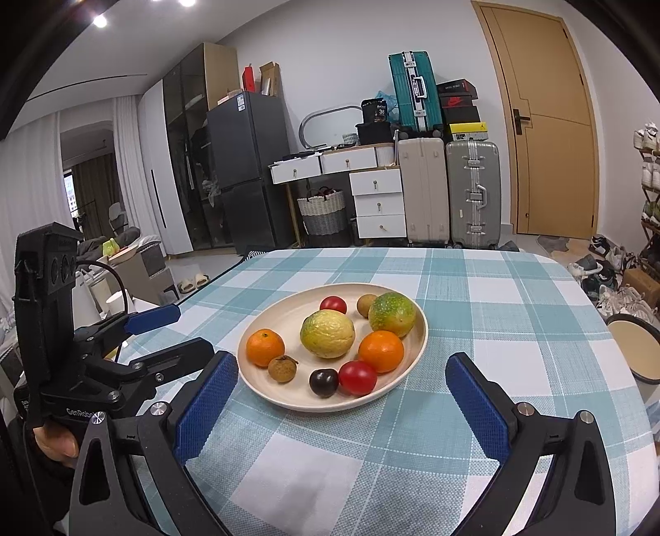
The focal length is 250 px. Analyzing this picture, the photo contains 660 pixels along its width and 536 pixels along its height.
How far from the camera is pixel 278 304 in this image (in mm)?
354

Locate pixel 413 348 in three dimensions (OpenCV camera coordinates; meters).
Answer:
(0.077, 0.068, 0.258)

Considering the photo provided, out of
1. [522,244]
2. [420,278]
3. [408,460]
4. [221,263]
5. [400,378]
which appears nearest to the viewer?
[408,460]

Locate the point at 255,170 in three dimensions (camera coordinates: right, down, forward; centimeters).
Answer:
(-75.4, -100.4, 197.4)

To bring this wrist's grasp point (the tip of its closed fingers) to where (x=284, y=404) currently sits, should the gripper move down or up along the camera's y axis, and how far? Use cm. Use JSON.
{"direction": "down", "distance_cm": 6.7}

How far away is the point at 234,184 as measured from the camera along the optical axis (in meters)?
2.12

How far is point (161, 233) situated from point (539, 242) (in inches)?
183.61

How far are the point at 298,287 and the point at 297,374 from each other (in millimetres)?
225

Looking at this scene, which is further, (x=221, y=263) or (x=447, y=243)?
(x=221, y=263)

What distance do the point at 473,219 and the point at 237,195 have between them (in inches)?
81.10

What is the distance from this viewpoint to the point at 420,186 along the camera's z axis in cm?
164.4

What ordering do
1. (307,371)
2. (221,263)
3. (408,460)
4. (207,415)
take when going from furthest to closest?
(221,263) → (307,371) → (408,460) → (207,415)

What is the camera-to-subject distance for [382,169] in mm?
1689

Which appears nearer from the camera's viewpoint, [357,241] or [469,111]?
[469,111]

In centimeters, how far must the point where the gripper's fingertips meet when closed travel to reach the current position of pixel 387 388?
9.2

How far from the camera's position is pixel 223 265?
2.37 meters

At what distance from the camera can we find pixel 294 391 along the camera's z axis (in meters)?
0.24

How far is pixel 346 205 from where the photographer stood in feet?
6.95

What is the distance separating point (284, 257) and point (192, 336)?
0.34 meters

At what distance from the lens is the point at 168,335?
1.222ft

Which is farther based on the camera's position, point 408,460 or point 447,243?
point 447,243

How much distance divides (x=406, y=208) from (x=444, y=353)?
167.7cm

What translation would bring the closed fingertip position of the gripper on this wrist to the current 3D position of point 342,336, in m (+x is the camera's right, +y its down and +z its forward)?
(0.000, 0.017, 0.128)

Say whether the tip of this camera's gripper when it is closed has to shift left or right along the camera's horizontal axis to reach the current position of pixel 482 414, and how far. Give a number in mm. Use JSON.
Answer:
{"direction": "right", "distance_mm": 48}

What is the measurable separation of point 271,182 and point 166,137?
74.99 inches

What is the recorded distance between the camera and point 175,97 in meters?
1.96

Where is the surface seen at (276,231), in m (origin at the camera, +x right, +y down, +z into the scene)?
(-0.592, -0.493, 2.230)
